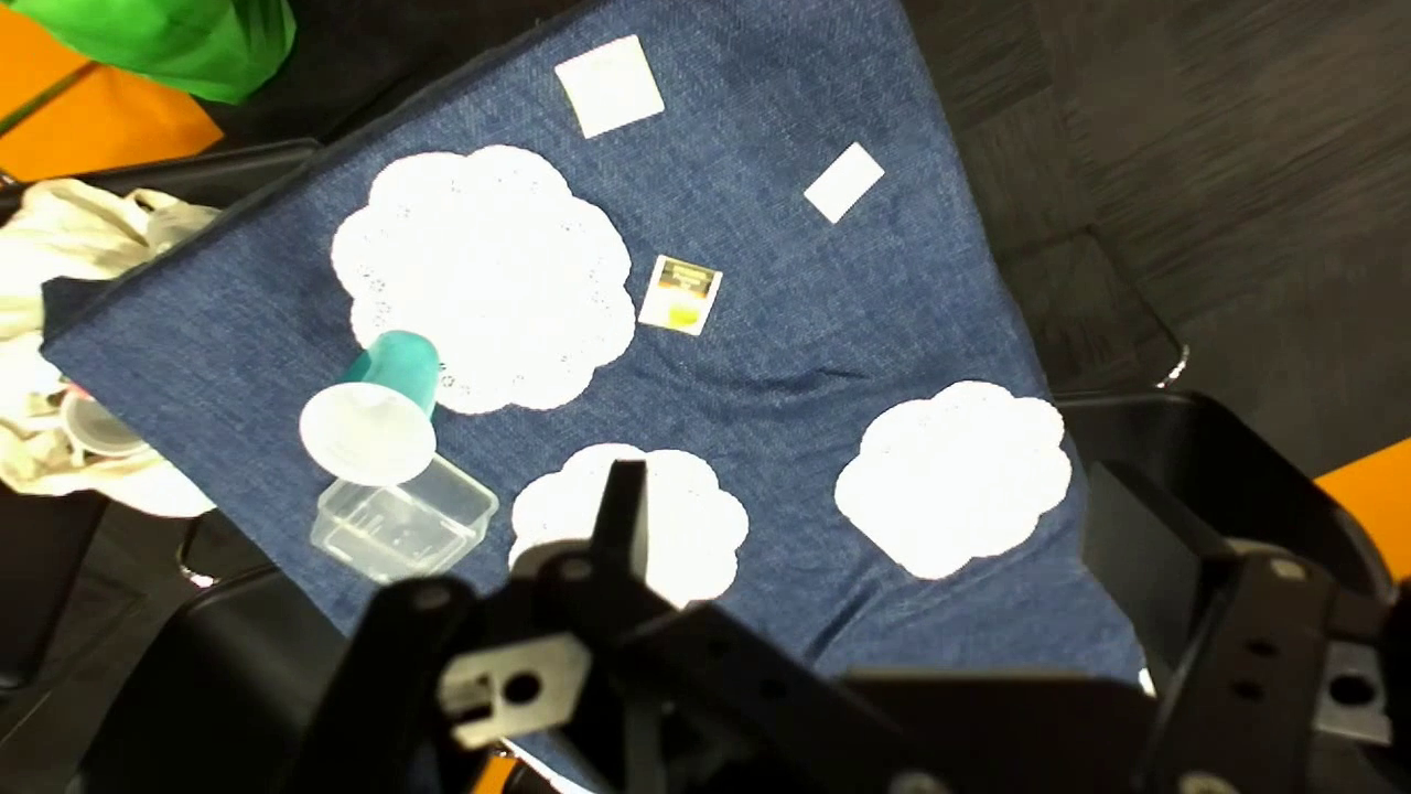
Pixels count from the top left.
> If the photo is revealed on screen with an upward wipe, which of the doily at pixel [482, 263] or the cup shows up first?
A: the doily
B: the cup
B
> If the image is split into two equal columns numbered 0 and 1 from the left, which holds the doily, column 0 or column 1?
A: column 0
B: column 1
A
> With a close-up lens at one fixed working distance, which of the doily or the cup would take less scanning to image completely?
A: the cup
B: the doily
A
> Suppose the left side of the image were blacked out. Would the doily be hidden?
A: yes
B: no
A
